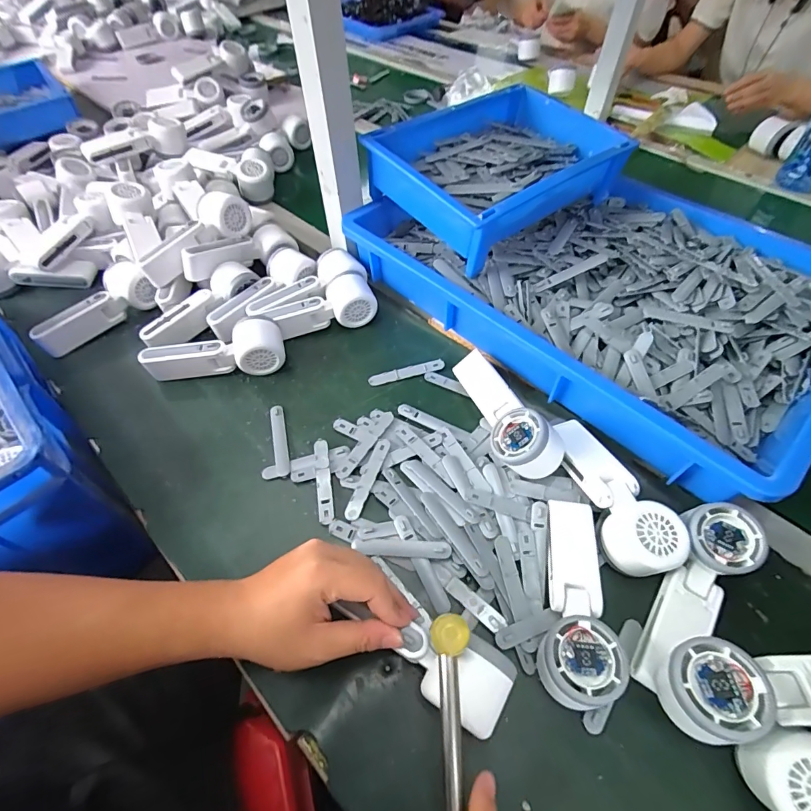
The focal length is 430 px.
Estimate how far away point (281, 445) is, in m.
0.49
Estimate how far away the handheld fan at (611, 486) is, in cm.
41.3
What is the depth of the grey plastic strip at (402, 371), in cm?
54.1
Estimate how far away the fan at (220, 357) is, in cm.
54.0
